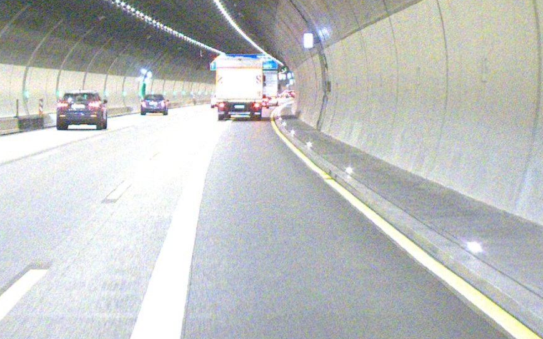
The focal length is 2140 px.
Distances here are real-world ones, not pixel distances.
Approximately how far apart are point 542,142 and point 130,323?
11.7 m

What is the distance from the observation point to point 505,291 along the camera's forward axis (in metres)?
16.2

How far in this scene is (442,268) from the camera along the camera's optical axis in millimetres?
18404

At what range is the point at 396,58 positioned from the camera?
1962 inches

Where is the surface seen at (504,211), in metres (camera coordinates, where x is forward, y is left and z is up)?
(24.76, -2.68, -0.48)

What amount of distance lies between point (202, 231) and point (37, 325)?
9.32 m

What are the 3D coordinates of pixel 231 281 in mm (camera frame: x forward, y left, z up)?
(17118, 319, -886)

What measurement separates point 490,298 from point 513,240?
4565 mm

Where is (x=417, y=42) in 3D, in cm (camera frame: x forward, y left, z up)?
(4335, -294, 256)

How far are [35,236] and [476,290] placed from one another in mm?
6867

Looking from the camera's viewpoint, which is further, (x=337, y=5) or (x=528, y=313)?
(x=337, y=5)

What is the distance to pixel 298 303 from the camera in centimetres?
1549

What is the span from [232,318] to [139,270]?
363 cm

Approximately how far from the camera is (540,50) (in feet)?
84.6

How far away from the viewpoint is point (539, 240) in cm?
2019

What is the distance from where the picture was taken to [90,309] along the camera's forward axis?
1494cm

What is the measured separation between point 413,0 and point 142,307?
27256 mm

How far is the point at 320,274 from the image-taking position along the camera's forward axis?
59.2 feet

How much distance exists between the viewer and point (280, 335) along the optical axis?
13469 mm
